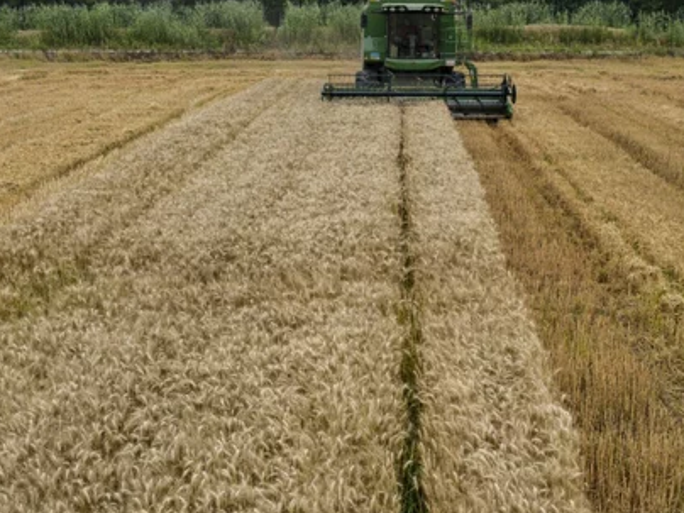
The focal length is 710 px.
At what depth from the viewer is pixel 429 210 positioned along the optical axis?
6.65 metres

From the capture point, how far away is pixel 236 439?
2.86 metres

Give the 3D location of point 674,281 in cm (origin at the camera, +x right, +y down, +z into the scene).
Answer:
(254, 19, 526)

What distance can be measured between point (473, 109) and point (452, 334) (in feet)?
34.3

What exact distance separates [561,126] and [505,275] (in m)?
8.85

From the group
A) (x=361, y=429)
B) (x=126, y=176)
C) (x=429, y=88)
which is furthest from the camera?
(x=429, y=88)

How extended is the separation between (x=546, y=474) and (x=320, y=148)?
7566 millimetres

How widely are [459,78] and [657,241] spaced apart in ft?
33.8

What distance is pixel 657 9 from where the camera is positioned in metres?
55.9

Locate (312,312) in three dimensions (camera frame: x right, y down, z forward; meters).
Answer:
(-0.17, 0.33, 4.28)

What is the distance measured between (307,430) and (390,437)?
339mm

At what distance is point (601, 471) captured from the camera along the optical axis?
2.93m

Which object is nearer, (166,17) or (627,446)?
(627,446)

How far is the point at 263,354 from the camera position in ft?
12.0

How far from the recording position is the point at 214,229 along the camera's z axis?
612 cm

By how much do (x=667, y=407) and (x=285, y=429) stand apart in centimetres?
204

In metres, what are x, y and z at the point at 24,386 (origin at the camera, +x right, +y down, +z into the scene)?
(-1.47, 0.60, 3.45)

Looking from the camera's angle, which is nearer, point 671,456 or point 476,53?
point 671,456

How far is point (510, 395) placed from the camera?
10.7 ft

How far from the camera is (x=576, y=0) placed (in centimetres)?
5934

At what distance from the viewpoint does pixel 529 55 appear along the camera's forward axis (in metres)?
32.4

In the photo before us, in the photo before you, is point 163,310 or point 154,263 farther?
point 154,263

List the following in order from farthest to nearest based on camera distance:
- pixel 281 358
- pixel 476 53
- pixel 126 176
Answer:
pixel 476 53
pixel 126 176
pixel 281 358
